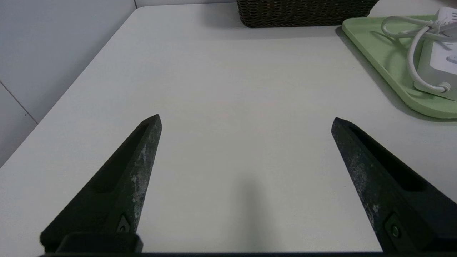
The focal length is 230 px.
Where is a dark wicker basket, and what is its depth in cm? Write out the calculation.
Position in the image: (262, 13)
Edge pixels: (239, 13), (368, 13)
Size in pixels = 368 - 239 = 129 px
Physical size ≈ 23.4 cm
Distance from the camera = focal length * physical size / size in pixels = 230 * 23.4 / 129 = 41.7 cm
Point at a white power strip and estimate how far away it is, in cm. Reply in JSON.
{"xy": [437, 68], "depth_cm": 25.6}
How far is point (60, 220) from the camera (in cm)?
6.4
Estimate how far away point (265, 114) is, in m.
0.262
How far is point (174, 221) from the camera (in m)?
0.179
